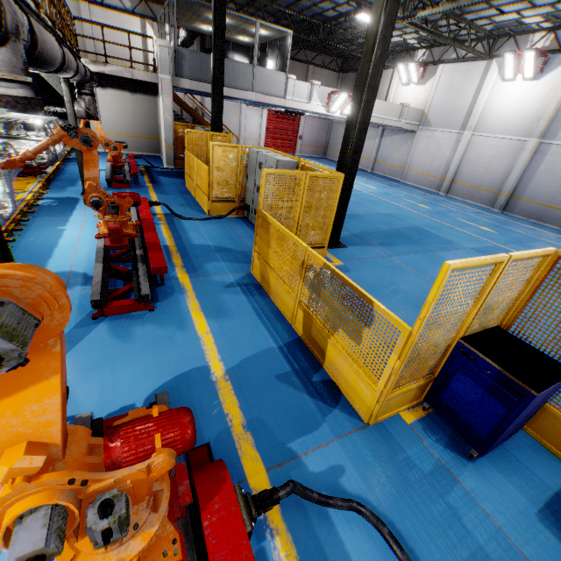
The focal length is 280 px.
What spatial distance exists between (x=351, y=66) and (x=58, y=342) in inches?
1345

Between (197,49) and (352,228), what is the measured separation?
22.7 m

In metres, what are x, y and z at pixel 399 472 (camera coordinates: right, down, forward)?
(1.28, 2.08, 3.03)

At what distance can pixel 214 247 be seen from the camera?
24.0ft

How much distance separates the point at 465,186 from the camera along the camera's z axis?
19172mm

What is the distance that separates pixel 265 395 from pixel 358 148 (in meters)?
6.49

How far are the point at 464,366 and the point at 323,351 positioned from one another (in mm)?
1750

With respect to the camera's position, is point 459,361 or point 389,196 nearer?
point 459,361

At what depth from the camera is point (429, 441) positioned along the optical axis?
3400mm

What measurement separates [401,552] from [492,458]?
176 cm

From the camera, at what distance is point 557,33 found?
14.5m

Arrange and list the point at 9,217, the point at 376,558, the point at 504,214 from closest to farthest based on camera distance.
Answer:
1. the point at 376,558
2. the point at 9,217
3. the point at 504,214

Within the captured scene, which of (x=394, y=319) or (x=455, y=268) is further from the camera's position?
(x=394, y=319)

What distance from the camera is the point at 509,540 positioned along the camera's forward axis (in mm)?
2637

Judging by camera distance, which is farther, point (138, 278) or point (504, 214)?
point (504, 214)

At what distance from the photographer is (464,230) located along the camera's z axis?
12469 mm

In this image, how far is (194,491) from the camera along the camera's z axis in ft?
7.89

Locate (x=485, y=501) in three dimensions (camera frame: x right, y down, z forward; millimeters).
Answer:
(2115, 2287, 2898)

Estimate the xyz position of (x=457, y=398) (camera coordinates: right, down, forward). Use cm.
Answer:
(211, 141, 335)

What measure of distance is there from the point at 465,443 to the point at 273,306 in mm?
3447

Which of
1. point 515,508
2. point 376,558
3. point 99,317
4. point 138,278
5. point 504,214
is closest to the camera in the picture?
point 376,558

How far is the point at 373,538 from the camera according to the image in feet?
8.22

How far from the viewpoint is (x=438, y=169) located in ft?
67.9
